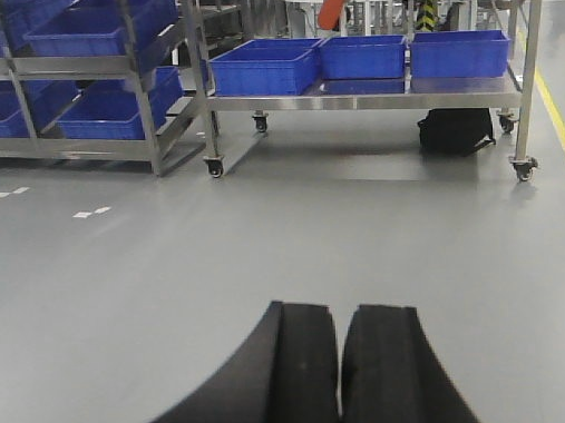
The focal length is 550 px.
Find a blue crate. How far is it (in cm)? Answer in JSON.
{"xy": [458, 53], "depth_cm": 251.0}
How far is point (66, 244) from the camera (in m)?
2.085
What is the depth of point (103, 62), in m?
2.438
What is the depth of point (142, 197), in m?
2.422
